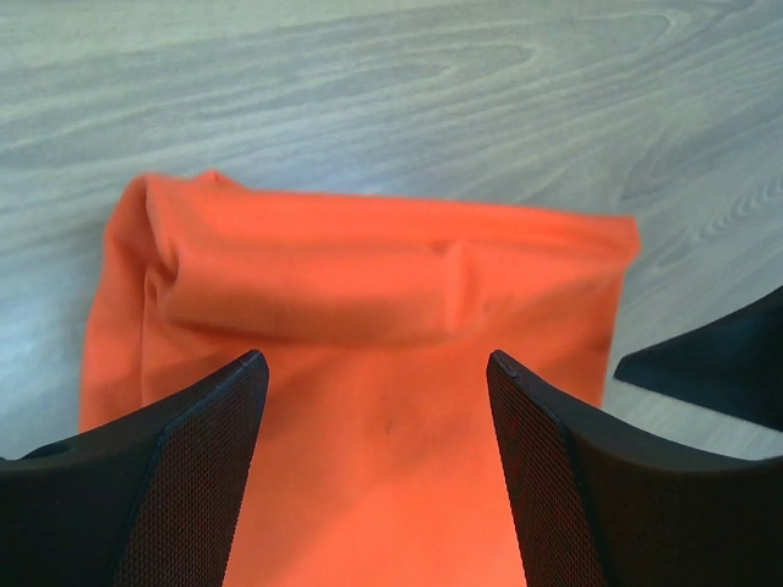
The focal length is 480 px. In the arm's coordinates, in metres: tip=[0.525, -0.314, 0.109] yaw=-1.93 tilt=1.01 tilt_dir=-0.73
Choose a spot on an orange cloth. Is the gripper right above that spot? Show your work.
Orange cloth: pixel (376, 302)
Spot straight below the gripper: (321, 350)
Error right in the image ~ 0.012 m
Error up in the image ~ 0.018 m
Image right, in the arm's axes = (cos(yaw), sin(yaw)) = (cos(-1.93), sin(-1.93)) = (-0.352, -0.936)
Image up, in the arm's axes = (-sin(yaw), cos(yaw)) = (0.936, -0.352)
Move = error right * image right + error up * image up = 0.012 * (-0.352, -0.936) + 0.018 * (0.936, -0.352) = (0.013, -0.018) m
Goal = tip + move = (0.525, -0.314) + (0.013, -0.018) = (0.538, -0.332) m
Distance to move = sqrt(0.013**2 + (-0.018)**2) = 0.022 m
Lined up (within 0.02 m)? 0.022 >= 0.02, so no
